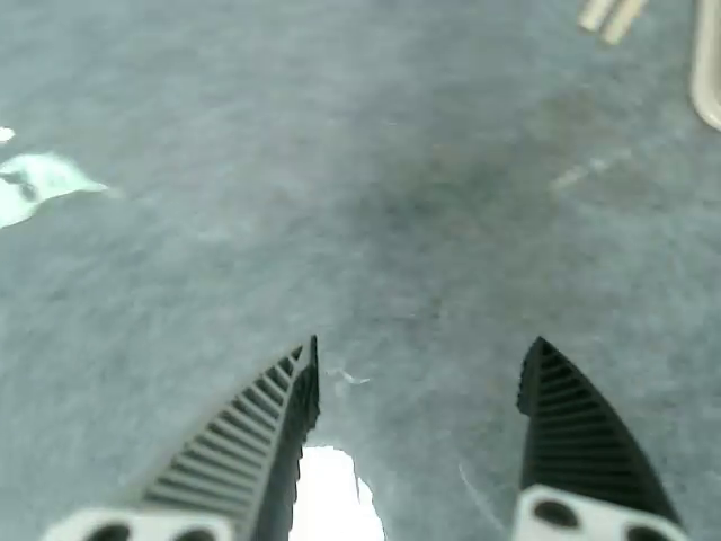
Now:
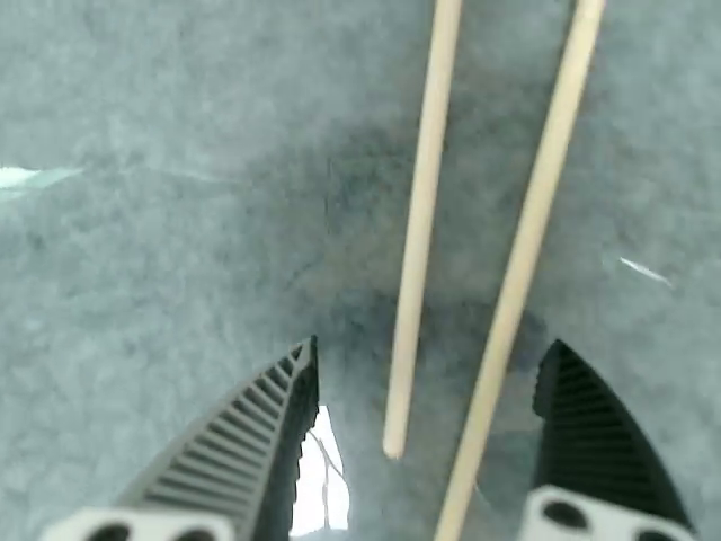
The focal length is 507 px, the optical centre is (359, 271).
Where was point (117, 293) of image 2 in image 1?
[226, 84]
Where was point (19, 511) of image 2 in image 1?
[147, 225]
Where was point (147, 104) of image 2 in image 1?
out of view
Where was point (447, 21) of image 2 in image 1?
out of view
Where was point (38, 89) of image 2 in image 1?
out of view
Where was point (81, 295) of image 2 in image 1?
[204, 85]
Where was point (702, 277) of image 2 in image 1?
[573, 77]
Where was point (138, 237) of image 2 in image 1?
[241, 51]
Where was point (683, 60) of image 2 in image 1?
out of view
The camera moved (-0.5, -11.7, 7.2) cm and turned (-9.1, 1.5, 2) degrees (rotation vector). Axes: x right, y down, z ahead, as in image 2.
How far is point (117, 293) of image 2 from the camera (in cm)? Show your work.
In image 1: (226, 84)
Lens distortion: small
Corrected for the turn = (226, 84) rotated by (9.1, -1.5, -2) degrees = (192, -10)
Parallax in y = -10 − 293 = -303 px
Pixels from centre = -10 − 271 = -281 px
Depth = (focal length × move down − pixels from centre × move ahead) ÷ parallax = (507 × (-11.7) − (-281) × 7.2) ÷ (-303) = (-5931.9 − (-2023.2)) ÷ (-303) = -3908.7 ÷ (-303) = 12.9 cm
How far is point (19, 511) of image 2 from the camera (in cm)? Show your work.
In image 1: (147, 225)
Lens distortion: small
Corrected for the turn = (147, 225) rotated by (9.1, -1.5, -2) degrees = (122, 149)
Parallax in y = 149 − 511 = -362 px
Pixels from centre = 149 − 271 = -122 px
Depth = (focal length × move down − pixels from centre × move ahead) ÷ parallax = (507 × (-11.7) − (-122) × 7.2) ÷ (-362) = (-5931.9 − (-878.4)) ÷ (-362) = -5053.5 ÷ (-362) = 14.0 cm
